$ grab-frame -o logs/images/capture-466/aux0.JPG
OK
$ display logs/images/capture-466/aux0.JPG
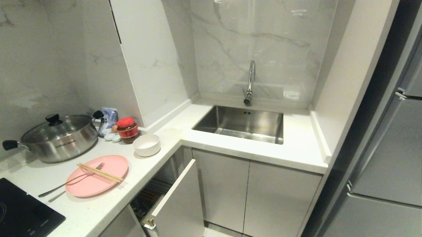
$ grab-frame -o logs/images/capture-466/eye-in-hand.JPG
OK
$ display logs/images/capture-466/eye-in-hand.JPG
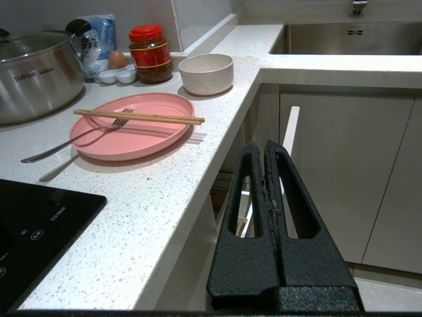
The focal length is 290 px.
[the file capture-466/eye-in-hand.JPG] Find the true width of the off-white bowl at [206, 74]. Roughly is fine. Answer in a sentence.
My estimate is 107 millimetres.

